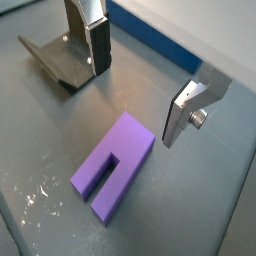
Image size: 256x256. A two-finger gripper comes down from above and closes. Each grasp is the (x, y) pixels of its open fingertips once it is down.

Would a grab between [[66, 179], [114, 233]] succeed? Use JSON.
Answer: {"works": false, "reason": "off_balance"}

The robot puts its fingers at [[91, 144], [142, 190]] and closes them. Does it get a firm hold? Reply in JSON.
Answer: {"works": true}

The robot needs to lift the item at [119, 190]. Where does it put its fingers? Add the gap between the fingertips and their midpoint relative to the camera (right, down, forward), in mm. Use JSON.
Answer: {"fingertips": [[95, 143], [140, 188]], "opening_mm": 75, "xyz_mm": [-11, 35, 200]}

